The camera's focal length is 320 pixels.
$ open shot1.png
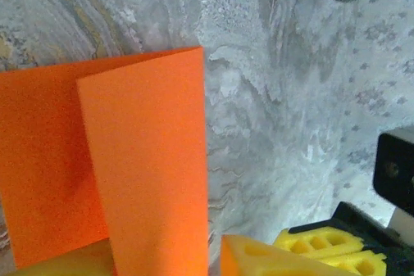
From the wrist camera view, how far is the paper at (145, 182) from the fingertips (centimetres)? Approx. 2.3 cm.
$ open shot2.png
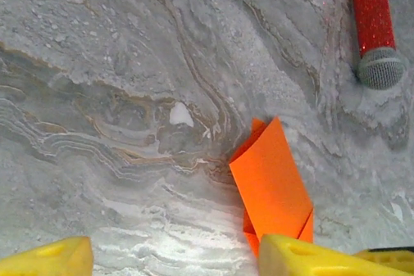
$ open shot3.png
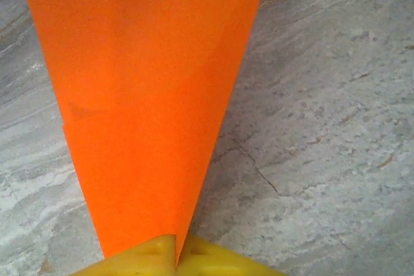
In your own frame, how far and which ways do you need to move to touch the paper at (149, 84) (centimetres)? 0.8 cm left; 4.2 cm up; 2.8 cm forward.
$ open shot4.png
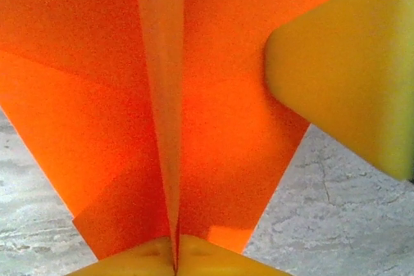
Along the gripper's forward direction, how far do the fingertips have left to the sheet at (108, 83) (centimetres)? Approx. 1.8 cm.
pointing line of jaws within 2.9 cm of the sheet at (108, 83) No.
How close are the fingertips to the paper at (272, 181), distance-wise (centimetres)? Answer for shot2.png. Approx. 20.0 cm.
